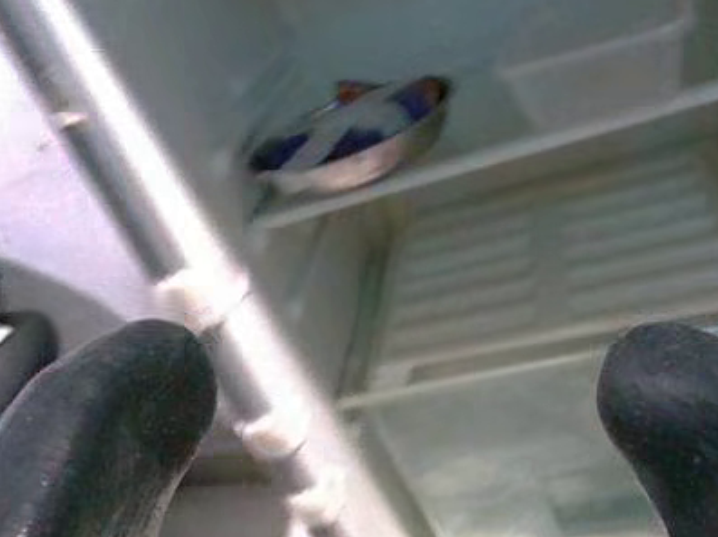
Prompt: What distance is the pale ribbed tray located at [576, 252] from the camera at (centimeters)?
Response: 64.6 centimeters

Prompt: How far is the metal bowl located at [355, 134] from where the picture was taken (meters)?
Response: 0.544 meters

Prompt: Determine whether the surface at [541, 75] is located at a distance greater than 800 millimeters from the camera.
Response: no

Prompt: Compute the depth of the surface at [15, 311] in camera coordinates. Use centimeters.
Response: 109.8 centimeters

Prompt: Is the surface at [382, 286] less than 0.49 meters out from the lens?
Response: no

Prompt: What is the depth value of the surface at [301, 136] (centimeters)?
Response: 56.7 centimeters

